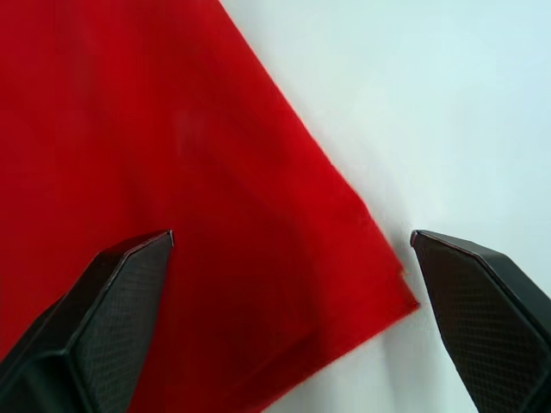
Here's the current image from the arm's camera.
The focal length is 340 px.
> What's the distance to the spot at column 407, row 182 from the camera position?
10.6 cm.
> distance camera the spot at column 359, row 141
10.8 cm.
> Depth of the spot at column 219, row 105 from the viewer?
11.0 cm.
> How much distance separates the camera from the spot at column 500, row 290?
6.4 cm.
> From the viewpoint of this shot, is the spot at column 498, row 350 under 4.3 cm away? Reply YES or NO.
NO.
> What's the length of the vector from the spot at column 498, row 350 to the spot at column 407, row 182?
5.5 cm.
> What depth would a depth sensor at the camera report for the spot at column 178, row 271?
9.4 cm.
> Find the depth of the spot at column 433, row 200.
10.5 cm.
